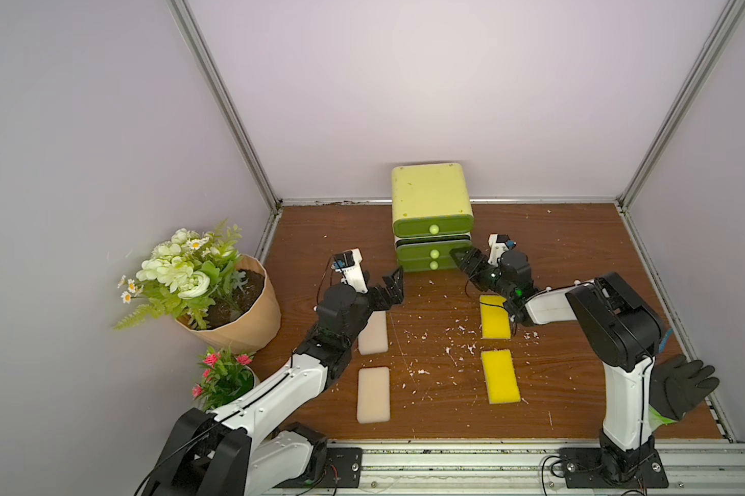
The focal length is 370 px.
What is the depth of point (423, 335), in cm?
94.1
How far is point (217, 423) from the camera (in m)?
0.446
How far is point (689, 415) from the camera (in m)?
0.807
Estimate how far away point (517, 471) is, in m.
0.760
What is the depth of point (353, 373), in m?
0.872
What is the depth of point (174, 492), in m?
0.415
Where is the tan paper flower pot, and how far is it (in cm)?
(257, 327), 79.2 cm
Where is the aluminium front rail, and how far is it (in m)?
(392, 470), 0.763 m
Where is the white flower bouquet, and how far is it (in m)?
(183, 275), 0.669 m
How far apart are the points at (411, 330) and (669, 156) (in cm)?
88.2
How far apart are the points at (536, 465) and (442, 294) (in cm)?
43.9
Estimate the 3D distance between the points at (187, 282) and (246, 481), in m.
0.381
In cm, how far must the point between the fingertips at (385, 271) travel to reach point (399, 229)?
12.2
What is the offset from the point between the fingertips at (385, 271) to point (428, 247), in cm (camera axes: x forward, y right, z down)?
11.1, 9.8, -5.2
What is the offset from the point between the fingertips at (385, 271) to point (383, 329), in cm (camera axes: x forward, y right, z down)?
9.0, -1.6, 15.4
